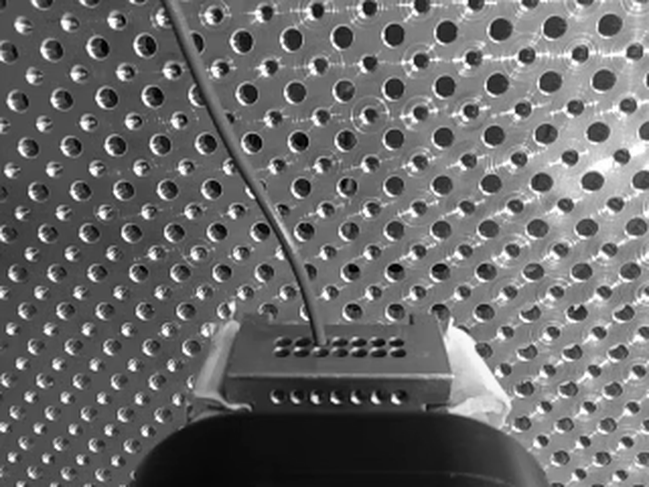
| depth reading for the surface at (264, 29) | 0.245 meters. |
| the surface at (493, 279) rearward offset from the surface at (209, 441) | 0.192 meters. |
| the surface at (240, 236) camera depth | 0.277 meters. |
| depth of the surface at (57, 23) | 0.253 meters. |
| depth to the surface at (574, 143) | 0.247 meters. |
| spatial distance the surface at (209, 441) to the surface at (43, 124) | 0.234 meters. |
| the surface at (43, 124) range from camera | 0.271 meters. |
